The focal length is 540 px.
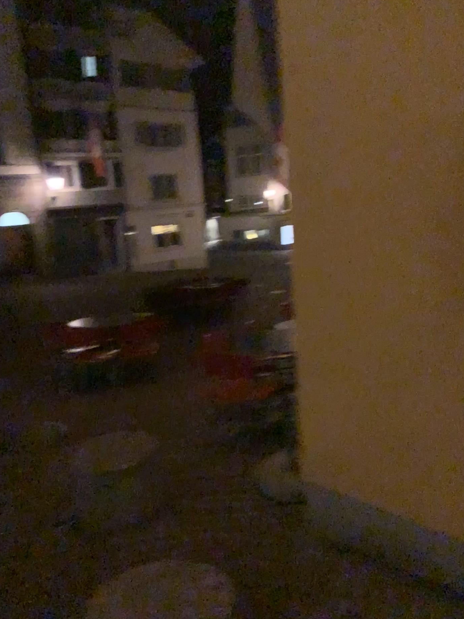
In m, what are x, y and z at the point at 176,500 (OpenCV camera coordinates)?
(-0.33, 1.15, 3.24)

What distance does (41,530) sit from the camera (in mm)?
2983

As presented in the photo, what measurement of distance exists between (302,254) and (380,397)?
701 millimetres

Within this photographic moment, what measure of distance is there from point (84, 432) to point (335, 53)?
361 centimetres

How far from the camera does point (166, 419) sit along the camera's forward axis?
4710mm

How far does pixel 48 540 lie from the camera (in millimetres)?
2857

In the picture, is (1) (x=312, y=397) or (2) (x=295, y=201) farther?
(1) (x=312, y=397)

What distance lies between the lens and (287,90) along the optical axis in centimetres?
227

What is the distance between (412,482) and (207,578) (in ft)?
3.09

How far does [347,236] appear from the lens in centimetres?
221

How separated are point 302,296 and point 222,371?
1.72m

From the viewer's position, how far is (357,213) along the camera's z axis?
2.15m

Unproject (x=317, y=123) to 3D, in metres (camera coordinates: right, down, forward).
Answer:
(0.35, -0.76, 2.19)

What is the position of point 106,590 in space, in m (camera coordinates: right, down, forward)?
(-0.41, 0.93, 1.78)

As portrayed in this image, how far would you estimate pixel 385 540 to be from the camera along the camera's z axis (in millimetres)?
2372

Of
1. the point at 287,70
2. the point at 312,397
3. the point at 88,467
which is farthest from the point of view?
the point at 88,467

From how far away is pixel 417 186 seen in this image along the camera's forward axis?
1952 millimetres

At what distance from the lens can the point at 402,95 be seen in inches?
75.8

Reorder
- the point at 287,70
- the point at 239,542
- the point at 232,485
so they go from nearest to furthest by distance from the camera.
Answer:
1. the point at 287,70
2. the point at 239,542
3. the point at 232,485

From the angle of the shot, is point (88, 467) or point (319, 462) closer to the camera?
point (319, 462)

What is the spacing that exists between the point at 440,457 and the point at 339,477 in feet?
1.75

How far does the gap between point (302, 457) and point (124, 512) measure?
3.43 ft

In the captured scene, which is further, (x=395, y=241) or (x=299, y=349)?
(x=299, y=349)
